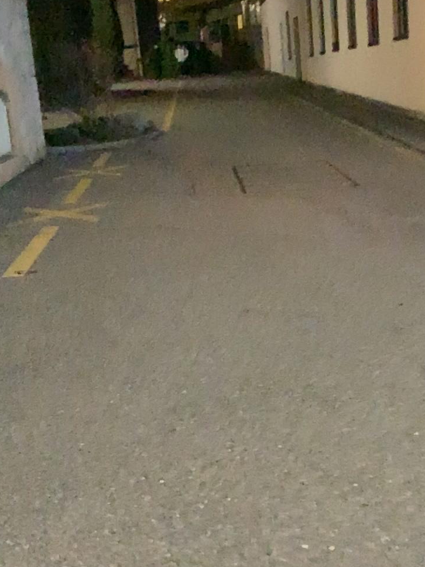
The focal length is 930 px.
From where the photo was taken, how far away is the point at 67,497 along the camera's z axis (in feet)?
10.3

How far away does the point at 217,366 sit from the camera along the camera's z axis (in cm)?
421

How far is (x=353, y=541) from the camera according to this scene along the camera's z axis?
2.75m

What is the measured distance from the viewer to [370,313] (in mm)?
4652

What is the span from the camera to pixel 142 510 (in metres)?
3.03

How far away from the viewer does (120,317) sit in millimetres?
4970

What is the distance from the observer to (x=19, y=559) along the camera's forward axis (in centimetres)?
279

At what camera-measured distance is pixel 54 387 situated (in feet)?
13.5

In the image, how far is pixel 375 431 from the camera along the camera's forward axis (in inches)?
136
